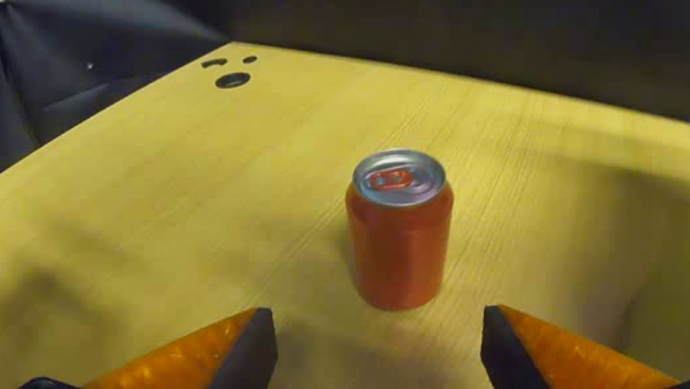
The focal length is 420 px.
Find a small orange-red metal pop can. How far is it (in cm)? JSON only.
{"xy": [399, 230], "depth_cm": 22.9}
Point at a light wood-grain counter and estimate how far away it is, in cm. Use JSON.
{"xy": [165, 204], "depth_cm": 38.6}
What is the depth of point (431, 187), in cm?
23.1
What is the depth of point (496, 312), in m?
0.14
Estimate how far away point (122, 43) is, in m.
0.71
